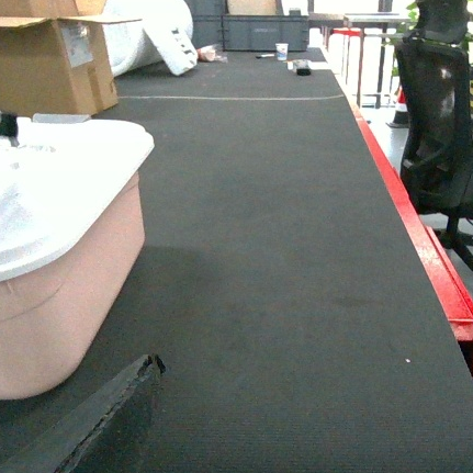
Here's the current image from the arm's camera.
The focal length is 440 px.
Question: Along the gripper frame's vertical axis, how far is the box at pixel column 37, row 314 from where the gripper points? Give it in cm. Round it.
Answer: down: 12

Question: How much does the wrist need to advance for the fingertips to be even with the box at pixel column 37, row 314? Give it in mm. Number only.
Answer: 183

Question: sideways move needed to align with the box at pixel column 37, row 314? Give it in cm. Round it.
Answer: left: 20

